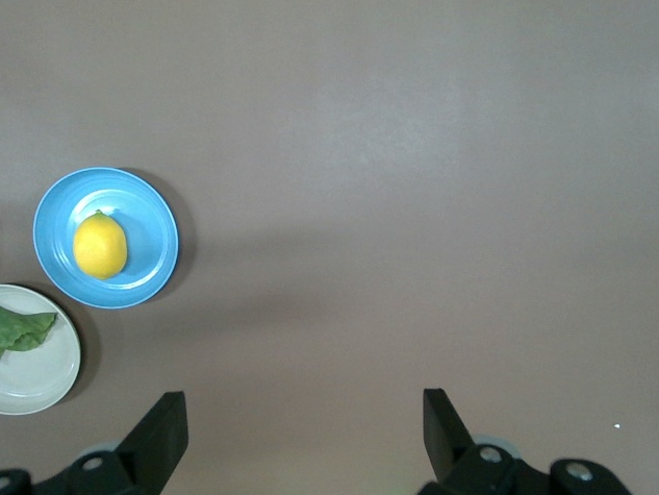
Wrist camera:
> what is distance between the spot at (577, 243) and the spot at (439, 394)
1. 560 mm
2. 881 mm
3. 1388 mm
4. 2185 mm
1. 560 mm
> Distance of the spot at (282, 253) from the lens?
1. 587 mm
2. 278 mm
1. 587 mm
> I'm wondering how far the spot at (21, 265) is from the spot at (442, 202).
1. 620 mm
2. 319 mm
1. 620 mm
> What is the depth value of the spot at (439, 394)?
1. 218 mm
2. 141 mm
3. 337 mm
2. 141 mm
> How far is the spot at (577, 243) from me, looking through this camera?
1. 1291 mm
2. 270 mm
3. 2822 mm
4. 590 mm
4. 590 mm
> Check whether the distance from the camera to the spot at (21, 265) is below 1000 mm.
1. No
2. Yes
2. Yes
